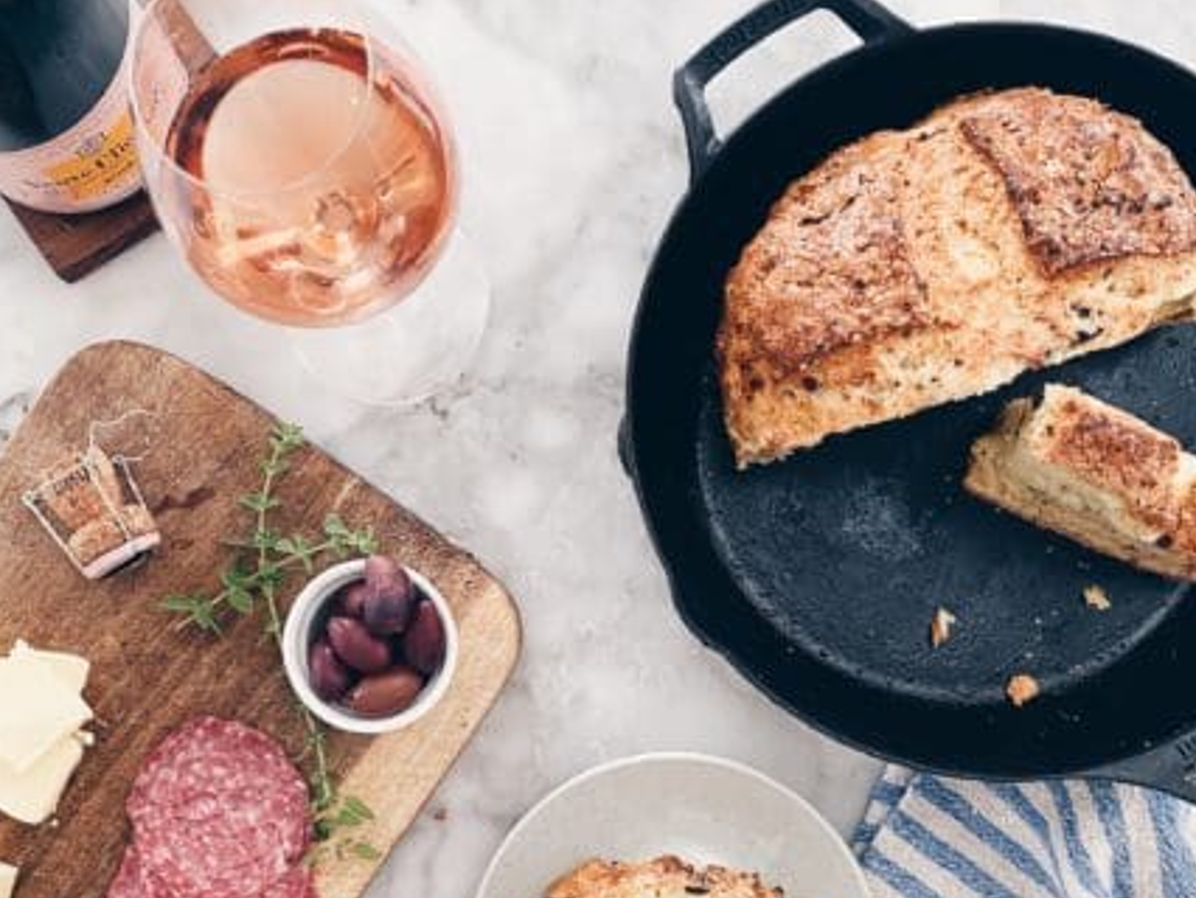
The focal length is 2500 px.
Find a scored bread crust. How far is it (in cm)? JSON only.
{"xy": [955, 267], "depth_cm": 96.6}
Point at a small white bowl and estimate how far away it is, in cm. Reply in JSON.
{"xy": [304, 646], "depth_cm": 98.5}
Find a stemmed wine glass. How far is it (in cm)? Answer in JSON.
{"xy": [307, 172], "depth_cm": 89.5}
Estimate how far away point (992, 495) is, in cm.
100.5
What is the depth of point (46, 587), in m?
1.02
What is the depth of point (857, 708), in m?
1.01
